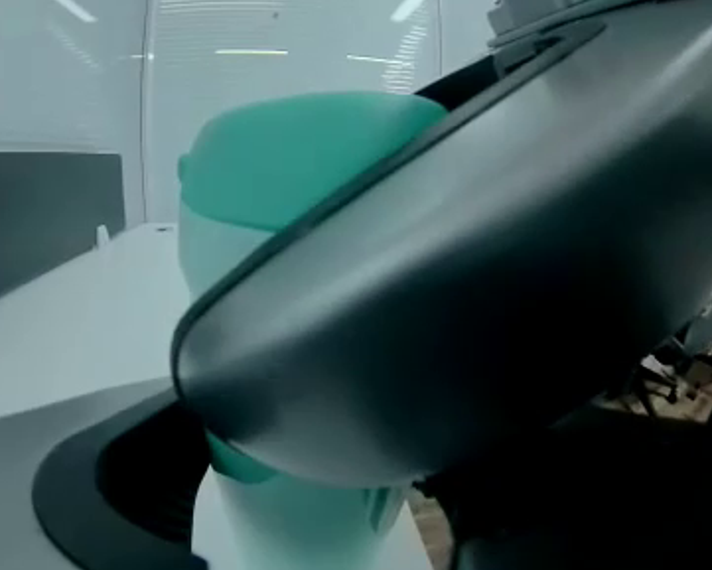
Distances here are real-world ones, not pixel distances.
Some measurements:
How much is the distance from pixel [127, 20] to pixel [215, 71]?
Around 36.6 centimetres.
How much is the distance from pixel [131, 302] to pixel [326, 488]?
Around 47.5 centimetres.
How much is the distance from pixel [381, 12] to pixel [89, 237]?
Around 128.0 centimetres.
what is distance of pixel [326, 488] to the camera
Around 8.0 centimetres.
Along the viewing direction, how far away is pixel [381, 12]?
Around 87.6 centimetres.
Along the viewing direction, how far away is pixel [215, 71]?
Around 82.1 centimetres.
How far from the camera would you say pixel [89, 237] is?
Around 56.9 centimetres.
